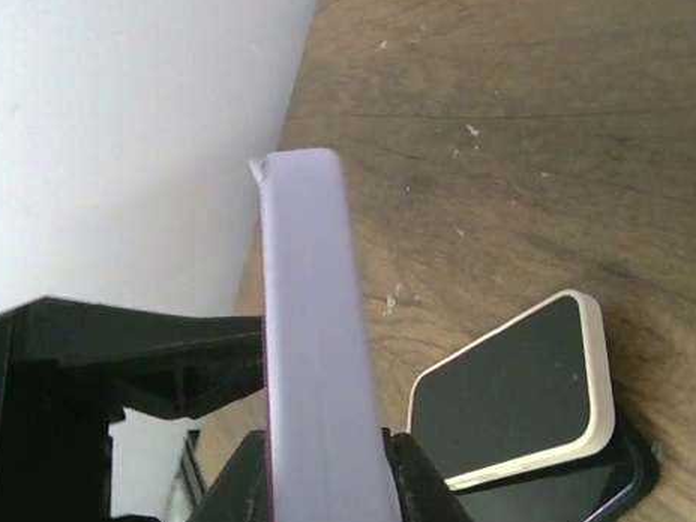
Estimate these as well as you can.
camera to the dark handset at 582,512 distance pls
Answer in centimeters. No need to be exact.
26 cm
camera to the spot at 348,138 distance pls
Answer in centimeters. No need to be exact.
56 cm
camera to the spot at 660,254 distance pls
Answer in centimeters. No need to be exact.
26 cm
camera to the spot at 141,239 distance pls
Answer in centimeters. No need to be exact.
76 cm
camera to the cream-rimmed handset at 512,392 distance pls
Answer in centimeters. No need to be exact.
29 cm
